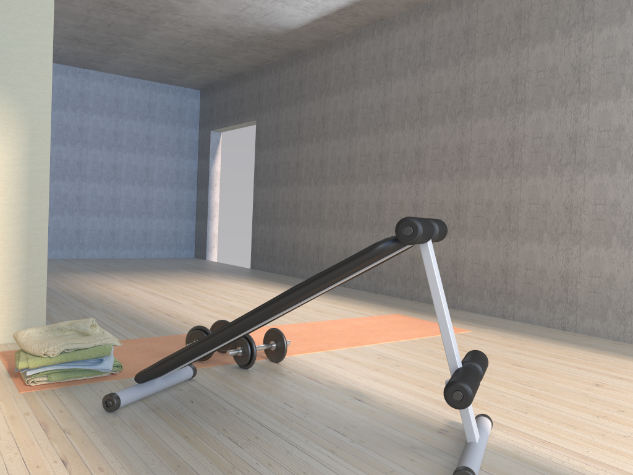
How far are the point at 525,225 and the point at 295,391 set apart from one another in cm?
266

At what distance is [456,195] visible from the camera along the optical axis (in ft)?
15.6

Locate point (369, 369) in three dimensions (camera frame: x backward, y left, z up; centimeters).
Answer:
(-270, -26, -65)

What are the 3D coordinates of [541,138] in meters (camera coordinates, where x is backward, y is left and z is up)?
(-4.13, -1.69, 0.74)

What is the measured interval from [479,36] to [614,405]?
330 cm

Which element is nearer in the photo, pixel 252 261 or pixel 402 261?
pixel 402 261

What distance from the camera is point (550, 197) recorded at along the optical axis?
160 inches

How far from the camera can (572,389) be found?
2516mm

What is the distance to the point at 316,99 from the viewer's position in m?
6.43

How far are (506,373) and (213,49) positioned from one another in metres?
5.51

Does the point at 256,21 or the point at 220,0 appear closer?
the point at 220,0

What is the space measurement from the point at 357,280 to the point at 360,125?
164 centimetres

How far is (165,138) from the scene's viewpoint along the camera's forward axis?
8.76 m

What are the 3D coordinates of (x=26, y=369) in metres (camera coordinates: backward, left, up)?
(-2.24, 1.18, -0.54)

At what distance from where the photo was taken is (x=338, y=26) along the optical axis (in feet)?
18.9

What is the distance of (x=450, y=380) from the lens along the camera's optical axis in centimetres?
155

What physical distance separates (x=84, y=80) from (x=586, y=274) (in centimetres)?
719

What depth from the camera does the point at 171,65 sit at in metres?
7.58

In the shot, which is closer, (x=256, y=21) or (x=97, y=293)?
(x=97, y=293)

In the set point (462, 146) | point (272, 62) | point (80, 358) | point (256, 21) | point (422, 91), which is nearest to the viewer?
point (80, 358)

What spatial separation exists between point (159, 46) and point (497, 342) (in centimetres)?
540

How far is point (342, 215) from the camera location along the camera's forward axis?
6.01 meters

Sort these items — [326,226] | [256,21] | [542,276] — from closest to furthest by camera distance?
[542,276]
[256,21]
[326,226]
